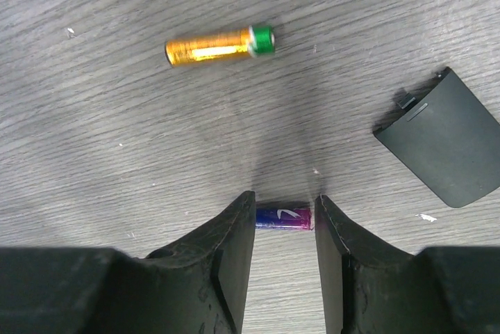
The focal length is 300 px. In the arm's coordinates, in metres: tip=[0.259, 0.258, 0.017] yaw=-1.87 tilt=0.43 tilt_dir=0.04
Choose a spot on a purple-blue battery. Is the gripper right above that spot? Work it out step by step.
Purple-blue battery: pixel (273, 218)
Spot straight below the gripper: (286, 195)
Offset right in the picture ≈ -0.006 m
Offset up in the picture ≈ -0.009 m
Picture right, in the arm's axes = (cos(yaw), sin(yaw)) = (cos(-1.87), sin(-1.87)) = (-0.295, -0.956)
Picture up, in the arm's axes = (-sin(yaw), cos(yaw)) = (0.956, -0.295)
Move = offset right * picture right + offset up * picture up = -0.006 * (-0.295, -0.956) + (-0.009) * (0.956, -0.295) = (-0.007, 0.008) m
Goal = tip + move = (0.259, 0.258) + (-0.007, 0.008) = (0.252, 0.266) m
Length of the move = sqrt((-0.007)^2 + 0.008^2) = 0.011 m
Lined up (within 0.02 m)? 0.011 < 0.02, so yes
